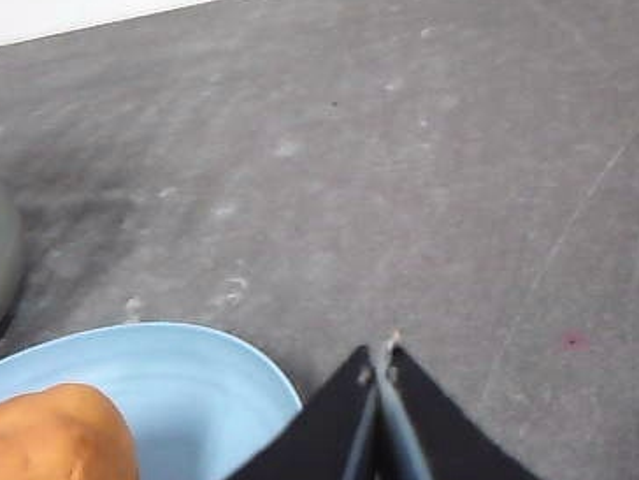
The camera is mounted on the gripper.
1. Who's farther from the camera here, the point at (134,396) or the point at (516,53)?
Looks like the point at (516,53).
2. If I drew a straight line from the point at (134,396) to the point at (566,159), how long would it be (cm)?
Approximately 22.6 centimeters.
3. i need the depth for the point at (411,146)
Answer in cm.
The depth is 43.6 centimeters.
4. what is distance of the point at (37,275) to the camera
Answer in cm.
The point at (37,275) sits about 43.9 centimeters away.
5. From the camera's point of view, is the point at (566,159) more than 20 centimeters away? True or false?
true
